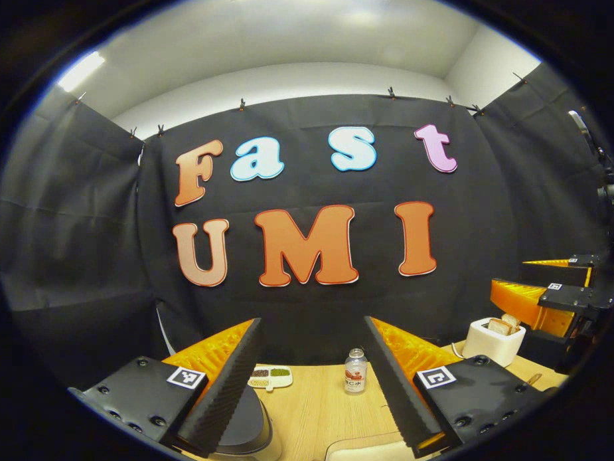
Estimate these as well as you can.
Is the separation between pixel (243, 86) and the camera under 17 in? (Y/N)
N
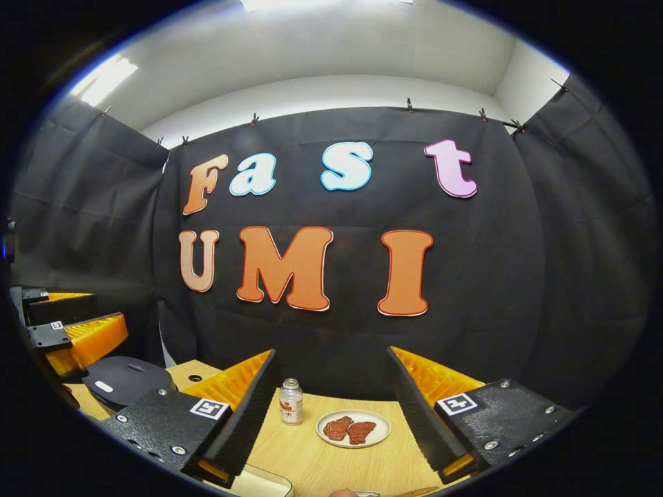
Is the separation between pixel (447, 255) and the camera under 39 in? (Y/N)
Y
